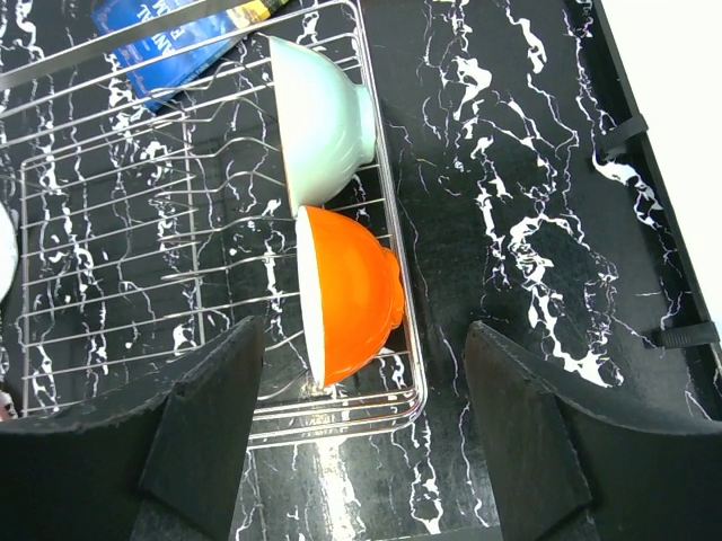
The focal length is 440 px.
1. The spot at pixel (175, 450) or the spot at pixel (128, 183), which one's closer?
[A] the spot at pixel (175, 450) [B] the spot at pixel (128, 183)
[A]
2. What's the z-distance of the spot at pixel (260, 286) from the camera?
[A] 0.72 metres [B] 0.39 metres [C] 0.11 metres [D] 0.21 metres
[B]
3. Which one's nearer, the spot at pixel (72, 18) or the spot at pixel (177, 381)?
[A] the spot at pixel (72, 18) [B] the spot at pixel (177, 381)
[B]
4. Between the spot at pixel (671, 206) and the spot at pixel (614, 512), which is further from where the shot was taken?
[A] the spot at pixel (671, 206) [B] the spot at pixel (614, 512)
[A]
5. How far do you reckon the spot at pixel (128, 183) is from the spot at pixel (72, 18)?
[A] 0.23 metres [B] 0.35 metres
[A]
